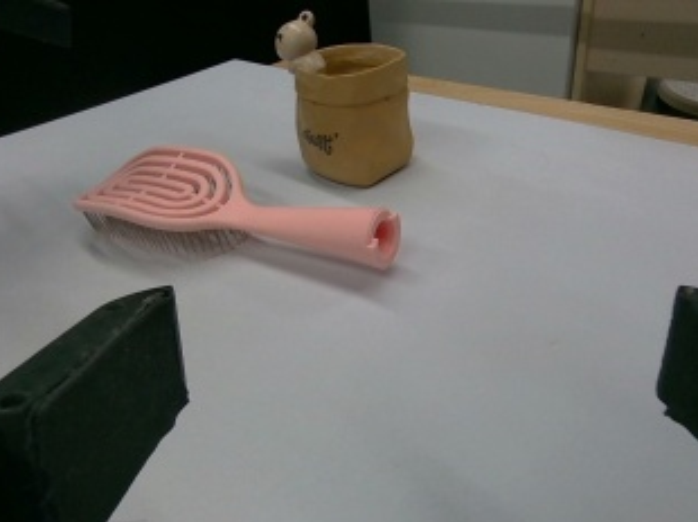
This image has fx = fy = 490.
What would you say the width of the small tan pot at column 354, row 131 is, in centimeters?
About 7.3 centimeters

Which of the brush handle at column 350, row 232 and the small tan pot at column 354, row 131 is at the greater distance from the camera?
The small tan pot

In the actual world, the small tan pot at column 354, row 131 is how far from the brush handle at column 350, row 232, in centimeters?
About 10.2 centimeters

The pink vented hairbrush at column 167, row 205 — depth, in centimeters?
About 28.7 centimeters

